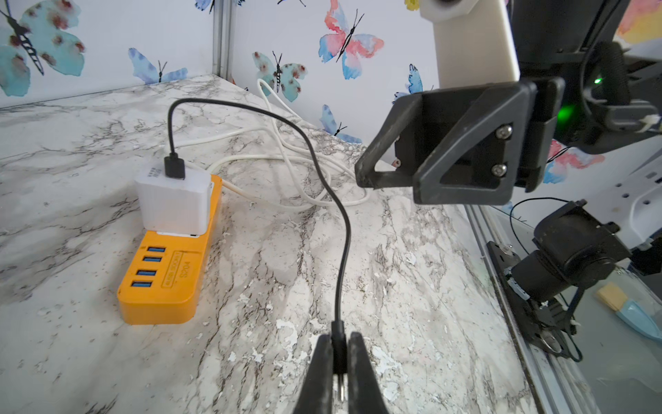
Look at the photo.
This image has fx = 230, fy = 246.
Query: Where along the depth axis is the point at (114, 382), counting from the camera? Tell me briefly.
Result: The camera is 15.7cm from the point at (114, 382).
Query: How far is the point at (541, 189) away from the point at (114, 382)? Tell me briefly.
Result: Approximately 83.3cm.
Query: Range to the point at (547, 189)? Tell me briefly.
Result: 59.6cm, roughly.
